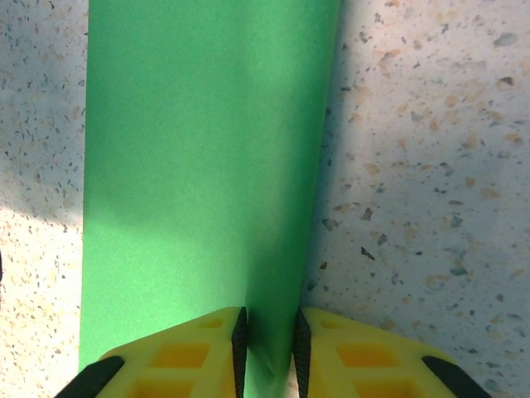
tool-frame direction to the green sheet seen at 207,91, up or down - up
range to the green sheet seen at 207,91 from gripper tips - 70 millimetres
